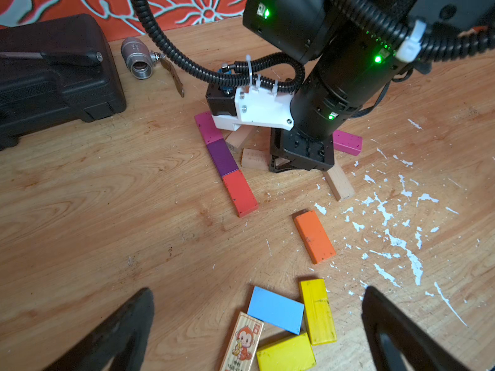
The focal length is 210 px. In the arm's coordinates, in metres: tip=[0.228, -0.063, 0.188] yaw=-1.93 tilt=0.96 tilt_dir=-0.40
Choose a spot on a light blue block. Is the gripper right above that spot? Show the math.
Light blue block: pixel (273, 308)
Where the gripper would land: (251, 298)
Error right in the picture: about 0.025 m
Error up in the picture: about -0.010 m
Picture right, in the arm's axes = (cos(yaw), sin(yaw)) = (cos(-1.93), sin(-1.93)) = (-0.352, -0.936)
Picture up, in the arm's axes = (-sin(yaw), cos(yaw)) = (0.936, -0.352)
Move = error right * picture right + error up * picture up = 0.025 * (-0.352, -0.936) + (-0.010) * (0.936, -0.352) = (-0.018, -0.020) m
Target = tip + move = (0.228, -0.063) + (-0.018, -0.020) = (0.210, -0.083) m
Length of the move = sqrt((-0.018)^2 + (-0.020)^2) = 0.027 m
Lined up (within 0.02 m)? 0.027 >= 0.02, so no
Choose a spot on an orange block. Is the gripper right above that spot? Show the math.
Orange block: pixel (319, 246)
Where the gripper would land: (251, 298)
Error right in the picture: about 0.087 m
Error up in the picture: about 0.054 m
Picture right, in the arm's axes = (cos(yaw), sin(yaw)) = (cos(-1.93), sin(-1.93)) = (-0.352, -0.936)
Picture up, in the arm's axes = (-sin(yaw), cos(yaw)) = (0.936, -0.352)
Move = error right * picture right + error up * picture up = 0.087 * (-0.352, -0.936) + 0.054 * (0.936, -0.352) = (0.020, -0.100) m
Target = tip + move = (0.228, -0.063) + (0.020, -0.100) = (0.248, -0.163) m
Length of the move = sqrt(0.020^2 + (-0.100)^2) = 0.102 m
Lined up (within 0.02 m)? 0.102 >= 0.02, so no
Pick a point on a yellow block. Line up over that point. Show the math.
Yellow block: pixel (313, 289)
Where the gripper would land: (251, 298)
Error right in the picture: about 0.073 m
Error up in the picture: about 0.008 m
Picture right, in the arm's axes = (cos(yaw), sin(yaw)) = (cos(-1.93), sin(-1.93)) = (-0.352, -0.936)
Picture up, in the arm's axes = (-sin(yaw), cos(yaw)) = (0.936, -0.352)
Move = error right * picture right + error up * picture up = 0.073 * (-0.352, -0.936) + 0.008 * (0.936, -0.352) = (-0.018, -0.071) m
Target = tip + move = (0.228, -0.063) + (-0.018, -0.071) = (0.210, -0.134) m
Length of the move = sqrt((-0.018)^2 + (-0.071)^2) = 0.073 m
Lined up before the move (within 0.02 m)? 0.073 >= 0.02, so no
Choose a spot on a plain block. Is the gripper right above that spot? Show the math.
Plain block: pixel (226, 165)
Where the gripper would land: (251, 298)
Error right in the picture: about -0.038 m
Error up in the picture: about 0.162 m
Picture right, in the arm's axes = (cos(yaw), sin(yaw)) = (cos(-1.93), sin(-1.93)) = (-0.352, -0.936)
Picture up, in the arm's axes = (-sin(yaw), cos(yaw)) = (0.936, -0.352)
Move = error right * picture right + error up * picture up = -0.038 * (-0.352, -0.936) + 0.162 * (0.936, -0.352) = (0.165, -0.021) m
Target = tip + move = (0.228, -0.063) + (0.165, -0.021) = (0.393, -0.084) m
Length of the move = sqrt(0.165^2 + (-0.021)^2) = 0.166 m
Lined up (within 0.02 m)? 0.166 >= 0.02, so no
